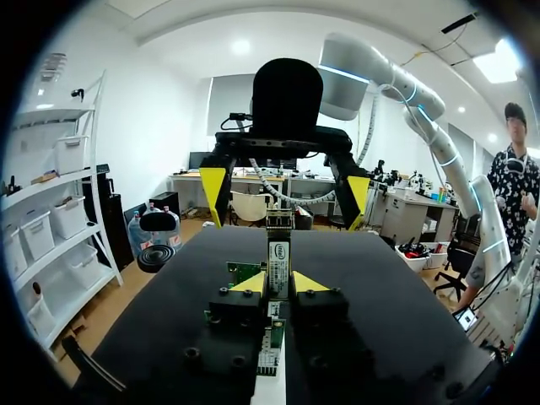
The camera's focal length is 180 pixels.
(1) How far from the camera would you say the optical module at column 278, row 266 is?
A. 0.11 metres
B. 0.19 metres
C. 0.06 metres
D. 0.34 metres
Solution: A.
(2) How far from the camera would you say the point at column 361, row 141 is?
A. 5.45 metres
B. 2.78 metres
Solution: B.
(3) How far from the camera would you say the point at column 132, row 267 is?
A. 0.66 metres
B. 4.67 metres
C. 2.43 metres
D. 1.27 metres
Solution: D.
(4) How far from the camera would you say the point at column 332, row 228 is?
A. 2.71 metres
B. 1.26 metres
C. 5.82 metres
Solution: A.
